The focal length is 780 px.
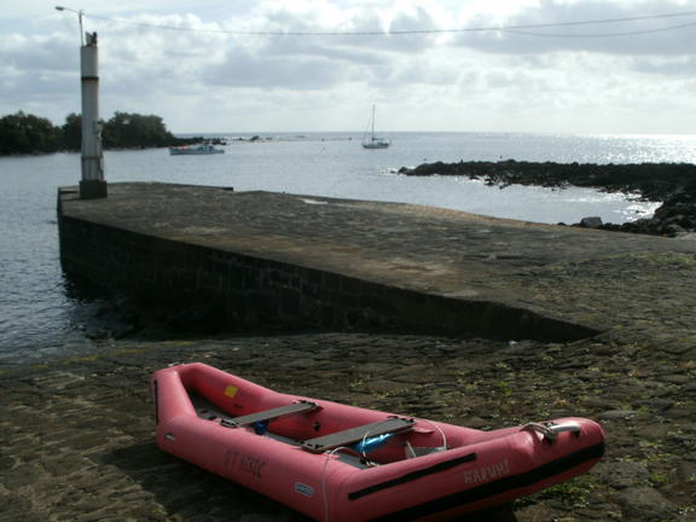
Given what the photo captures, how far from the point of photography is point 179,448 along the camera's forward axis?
424 centimetres

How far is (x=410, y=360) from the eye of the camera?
614 cm

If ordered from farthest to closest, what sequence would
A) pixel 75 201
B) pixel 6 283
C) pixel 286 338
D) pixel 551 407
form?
1. pixel 75 201
2. pixel 6 283
3. pixel 286 338
4. pixel 551 407

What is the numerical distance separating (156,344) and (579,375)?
187 inches

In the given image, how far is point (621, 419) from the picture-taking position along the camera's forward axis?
13.9 ft

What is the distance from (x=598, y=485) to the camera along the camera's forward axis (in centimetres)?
351

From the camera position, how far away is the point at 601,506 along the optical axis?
333 cm

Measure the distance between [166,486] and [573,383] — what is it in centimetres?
256

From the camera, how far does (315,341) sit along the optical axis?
7.27 meters

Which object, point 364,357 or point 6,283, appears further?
point 6,283

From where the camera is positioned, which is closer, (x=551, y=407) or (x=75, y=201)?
(x=551, y=407)

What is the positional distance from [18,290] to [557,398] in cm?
1235

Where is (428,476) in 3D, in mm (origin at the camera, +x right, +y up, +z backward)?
(323, -867, -3145)

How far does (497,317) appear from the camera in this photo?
21.8 ft

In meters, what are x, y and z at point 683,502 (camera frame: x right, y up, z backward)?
(1.40, -1.01, -3.27)

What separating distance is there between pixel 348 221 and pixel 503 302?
718cm

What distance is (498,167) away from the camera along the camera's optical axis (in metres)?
59.1

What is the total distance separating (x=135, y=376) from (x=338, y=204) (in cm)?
1141

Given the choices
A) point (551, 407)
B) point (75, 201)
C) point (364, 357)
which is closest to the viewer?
point (551, 407)

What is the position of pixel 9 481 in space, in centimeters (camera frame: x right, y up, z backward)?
(-185, -120, -426)

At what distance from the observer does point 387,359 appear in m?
6.24

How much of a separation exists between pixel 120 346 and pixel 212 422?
5.39 m

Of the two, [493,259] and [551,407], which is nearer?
[551,407]
